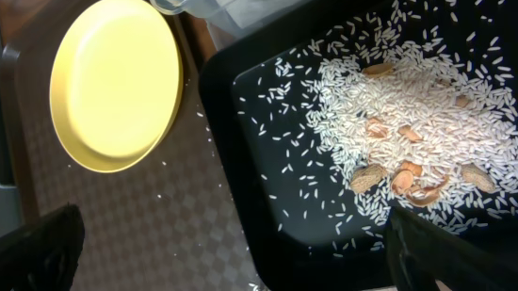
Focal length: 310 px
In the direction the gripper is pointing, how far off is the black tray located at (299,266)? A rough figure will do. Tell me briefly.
Roughly 98 mm.
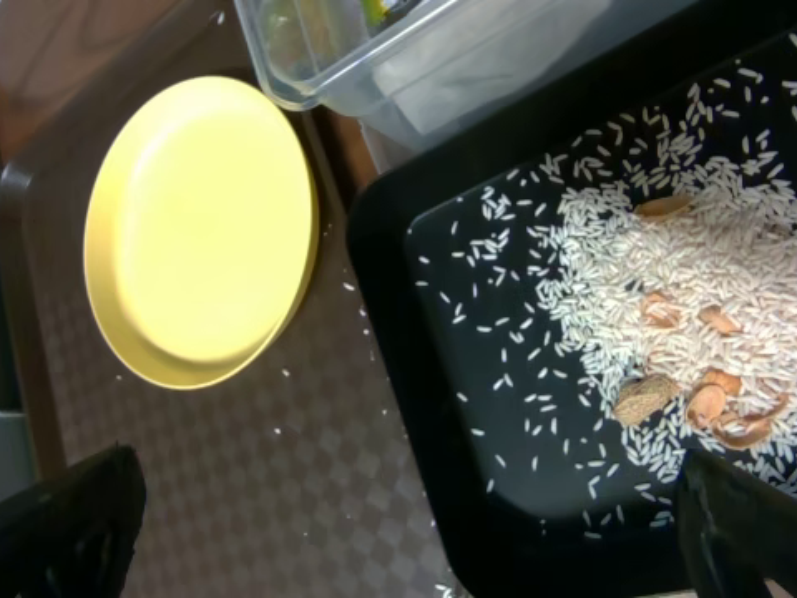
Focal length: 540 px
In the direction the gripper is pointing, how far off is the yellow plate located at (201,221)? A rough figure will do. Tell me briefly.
Roughly 248 mm.
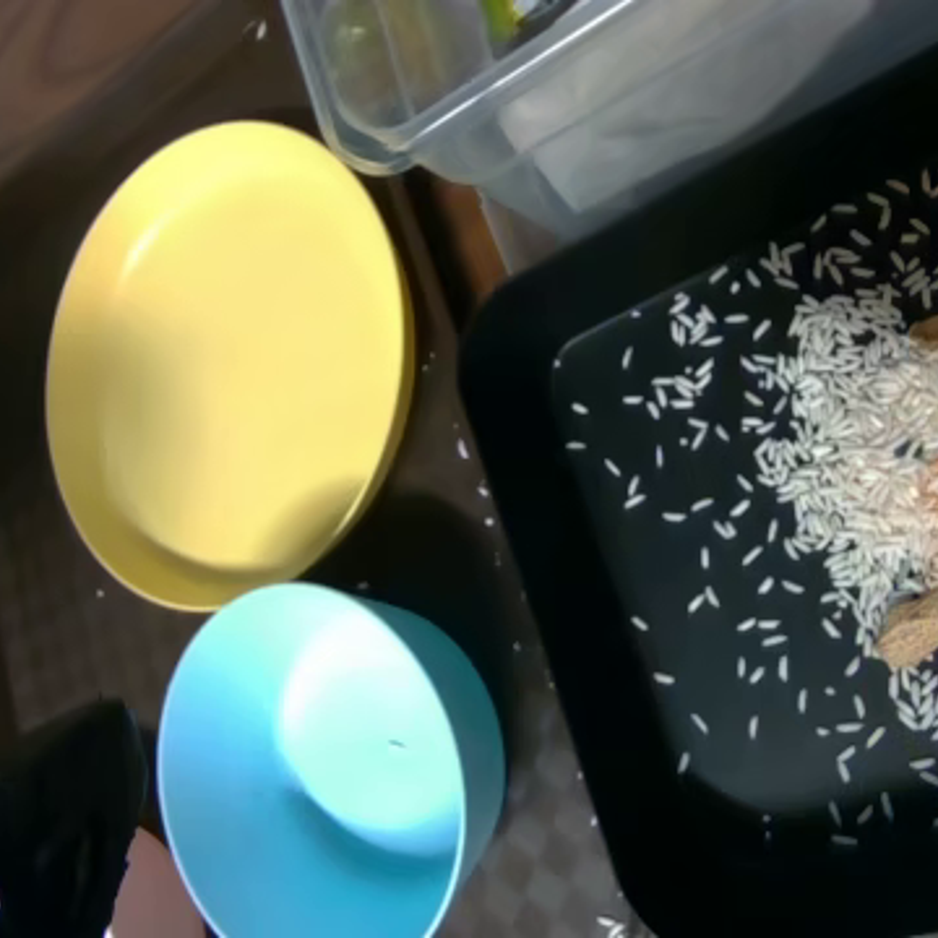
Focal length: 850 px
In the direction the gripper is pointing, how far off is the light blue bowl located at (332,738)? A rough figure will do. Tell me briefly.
Roughly 159 mm.
